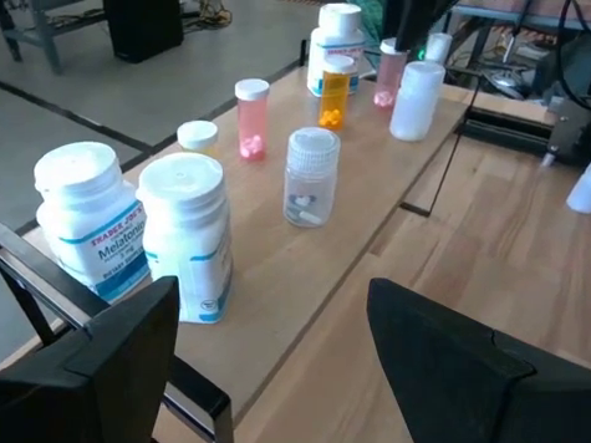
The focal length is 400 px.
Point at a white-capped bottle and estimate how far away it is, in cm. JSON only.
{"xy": [91, 217], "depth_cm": 19.6}
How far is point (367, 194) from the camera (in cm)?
30.7
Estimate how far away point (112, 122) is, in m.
2.529
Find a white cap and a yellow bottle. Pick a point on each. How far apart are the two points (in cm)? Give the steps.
White cap: pixel (251, 88), depth ≈ 31.3 cm
Yellow bottle: pixel (337, 64), depth ≈ 35.1 cm
Gap in the image plane ≈ 8.4 cm
Depth gap = 35.1 − 31.3 = 3.8 cm
Straight-line distance = √(gap in the image plane² + depth gap²) = √(8.4² + 3.8²) = 9.2 cm
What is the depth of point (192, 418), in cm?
18.1
